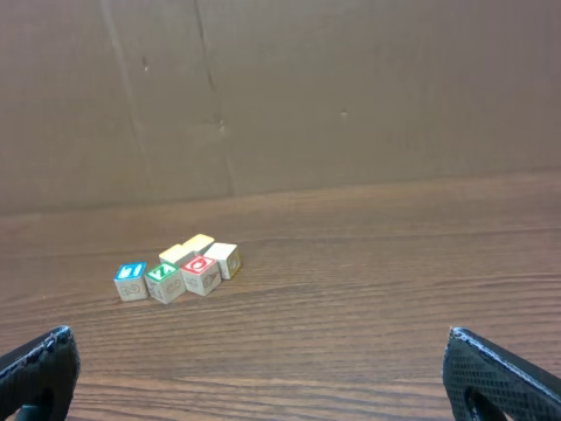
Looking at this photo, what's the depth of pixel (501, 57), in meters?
0.519 meters.
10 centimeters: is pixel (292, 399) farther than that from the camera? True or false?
true
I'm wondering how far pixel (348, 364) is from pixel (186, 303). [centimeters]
Straight line: 18.5 centimeters.
